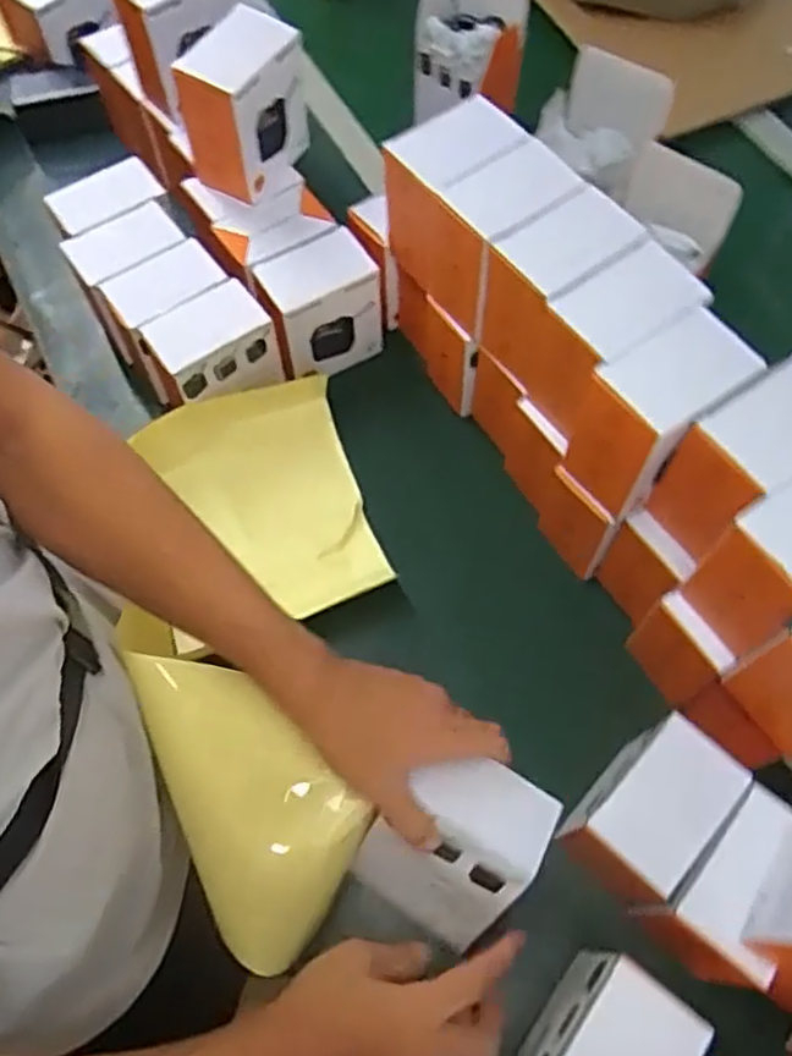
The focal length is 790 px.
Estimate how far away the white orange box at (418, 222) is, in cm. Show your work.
Edges: (519, 126), (396, 315)
Actual span: about 18.6 cm
Span in the image = sqrt((519 - 396)^2 + (315 - 126)^2) = 225 px
Depth = focal length * actual span / span in the image = 790 * 18.6 / 225 = 65.3 cm
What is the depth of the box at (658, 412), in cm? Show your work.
Edges: (724, 325), (575, 480)
Actual span: about 15.2 cm
Span in the image = sqrt((724 - 575)^2 + (480 - 325)^2) = 215 px
Depth = focal length * actual span / span in the image = 790 * 15.2 / 215 = 55.9 cm
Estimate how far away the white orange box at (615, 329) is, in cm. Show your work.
Edges: (532, 404), (679, 262)
Actual span: about 15.2 cm
Span in the image = sqrt((679 - 532)^2 + (404 - 262)^2) = 204 px
Depth = focal length * actual span / span in the image = 790 * 15.2 / 204 = 58.9 cm
